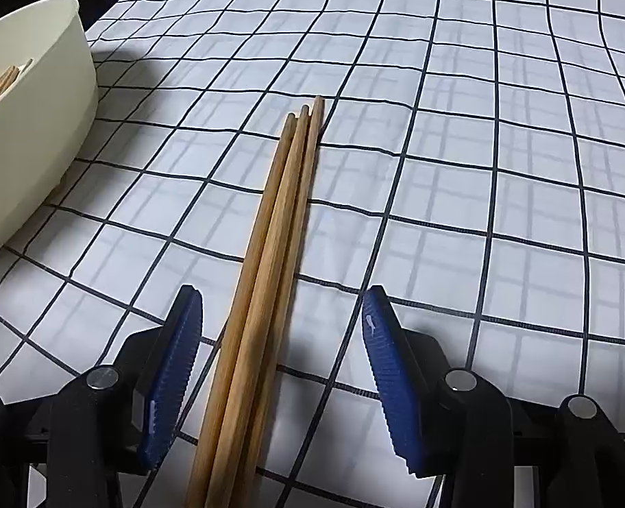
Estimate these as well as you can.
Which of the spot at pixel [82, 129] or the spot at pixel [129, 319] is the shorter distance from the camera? The spot at pixel [129, 319].
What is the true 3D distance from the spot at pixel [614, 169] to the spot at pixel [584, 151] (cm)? Around 2.0 cm.
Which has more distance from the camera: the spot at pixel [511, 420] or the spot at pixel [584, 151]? The spot at pixel [584, 151].
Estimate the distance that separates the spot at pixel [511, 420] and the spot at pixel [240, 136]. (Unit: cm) Around 20.5 cm.
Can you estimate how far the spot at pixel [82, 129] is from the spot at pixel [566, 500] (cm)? Around 29.3 cm.
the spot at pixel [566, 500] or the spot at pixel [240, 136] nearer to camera The spot at pixel [566, 500].
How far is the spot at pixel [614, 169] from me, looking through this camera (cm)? Around 17.9 cm.
